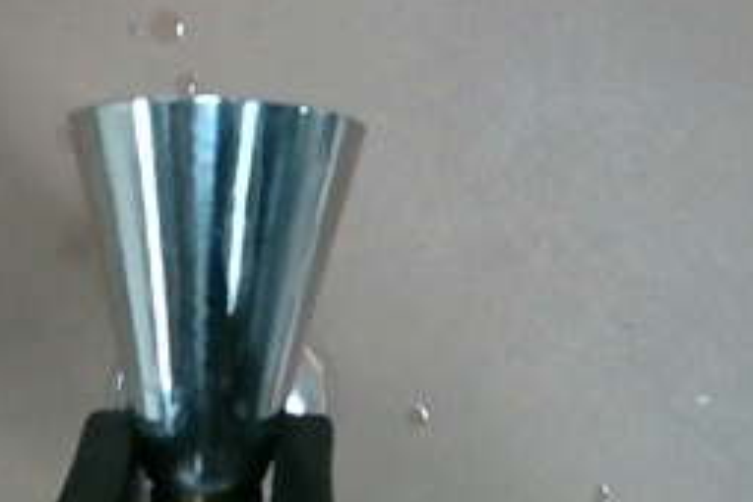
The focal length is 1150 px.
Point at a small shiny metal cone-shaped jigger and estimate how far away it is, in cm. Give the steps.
Position in the image: (214, 193)
Edges: (209, 96), (277, 411)
Apparent size = √((277 − 209)² + (411 − 96)²) = 322 px
Real size ≈ 4.1 cm
Depth = focal length × real size ÷ apparent size = 1150 × 4.1 ÷ 322 = 14.6 cm
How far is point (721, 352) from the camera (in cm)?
36.4
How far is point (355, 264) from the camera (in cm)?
35.1
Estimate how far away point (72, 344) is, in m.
0.351
